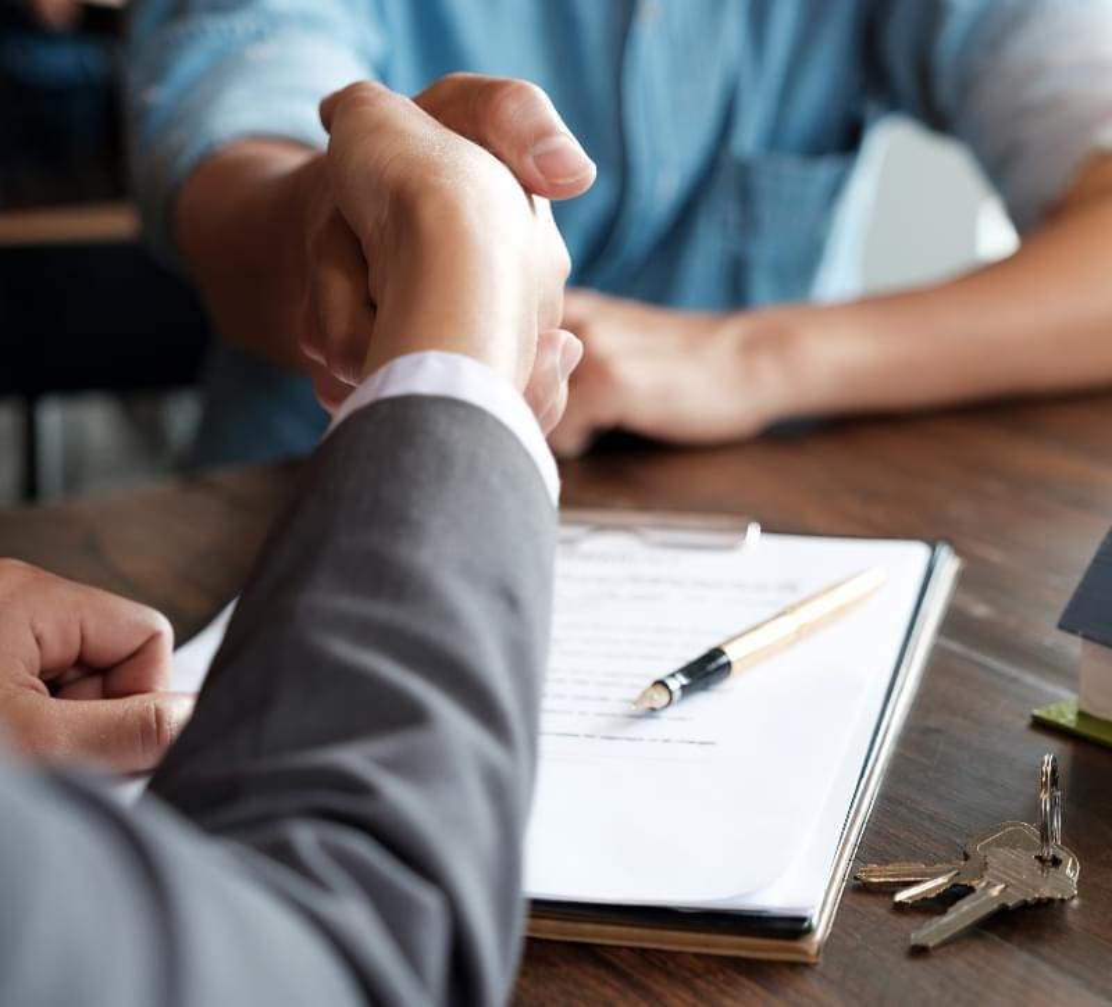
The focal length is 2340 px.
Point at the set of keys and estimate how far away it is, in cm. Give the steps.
Location: (991, 870)
Edges: (897, 903), (1061, 836)
Size in pixels = sqrt((1061 - 897)^2 + (903 - 836)^2) = 177 px
Actual size: about 7.3 cm
Distance from the camera = focal length * actual size / size in pixels = 2340 * 7.3 / 177 = 96.5 cm
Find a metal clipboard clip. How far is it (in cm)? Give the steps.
Location: (660, 528)
Edges: (560, 522), (759, 532)
Size in pixels = sqrt((759 - 560)^2 + (532 - 522)^2) = 199 px
Actual size: about 11.5 cm
Distance from the camera = focal length * actual size / size in pixels = 2340 * 11.5 / 199 = 135.2 cm
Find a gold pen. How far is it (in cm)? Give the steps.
Location: (758, 639)
Edges: (635, 709), (883, 572)
Size in pixels = sqrt((883 - 635)^2 + (709 - 572)^2) = 283 px
Actual size: about 13.8 cm
Distance from the camera = focal length * actual size / size in pixels = 2340 * 13.8 / 283 = 114.1 cm
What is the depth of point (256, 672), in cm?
80.4
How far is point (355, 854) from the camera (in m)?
0.758
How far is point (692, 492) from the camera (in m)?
1.475
